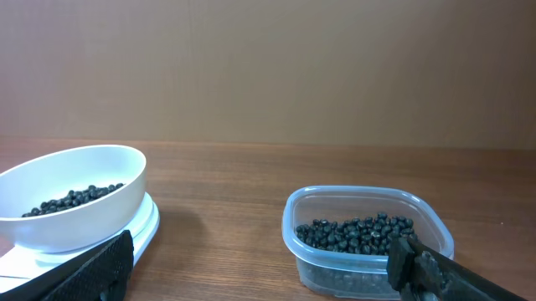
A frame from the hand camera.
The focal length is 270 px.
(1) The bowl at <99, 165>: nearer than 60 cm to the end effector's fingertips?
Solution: Yes
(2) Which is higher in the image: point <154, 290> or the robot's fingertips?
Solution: The robot's fingertips
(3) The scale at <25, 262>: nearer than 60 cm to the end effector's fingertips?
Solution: Yes
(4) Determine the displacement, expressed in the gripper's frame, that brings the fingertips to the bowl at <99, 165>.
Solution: 24.1 cm to the left, 11.1 cm down, 27.1 cm forward
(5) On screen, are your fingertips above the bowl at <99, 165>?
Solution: No
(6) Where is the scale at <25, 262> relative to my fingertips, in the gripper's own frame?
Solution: 26.5 cm to the left, 16.6 cm down, 14.5 cm forward
